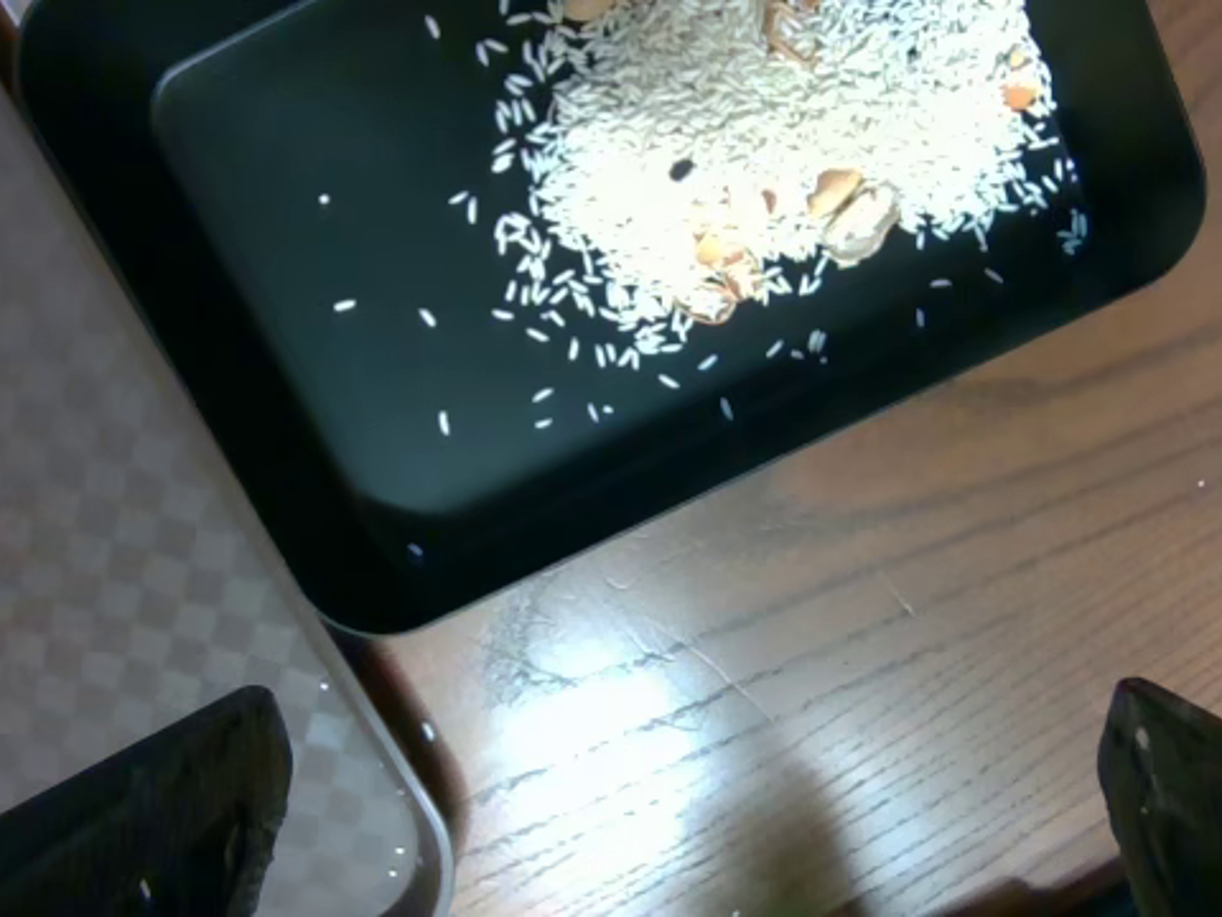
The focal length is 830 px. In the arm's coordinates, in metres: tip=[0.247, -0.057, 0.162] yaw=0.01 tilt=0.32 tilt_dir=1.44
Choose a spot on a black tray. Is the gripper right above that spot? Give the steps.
Black tray: pixel (217, 110)
Where the gripper would land: (656, 517)
Offset right in the image ≈ -0.132 m
Offset up in the image ≈ 0.118 m
Image right, in the arm's axes = (cos(yaw), sin(yaw)) = (cos(0.01), sin(0.01)) = (1.000, 0.010)
Image up, in the arm's axes = (-sin(yaw), cos(yaw)) = (-0.010, 1.000)
Move = offset right × image right + offset up × image up = -0.132 × (1.000, 0.010) + 0.118 × (-0.010, 1.000) = (-0.133, 0.117) m
Goal = tip + move = (0.247, -0.057) + (-0.133, 0.117) = (0.114, 0.060) m
Distance to move = √((-0.133)² + 0.117²) = 0.177 m
Lined up (within 0.02 m)? 0.177 ≥ 0.02, so no
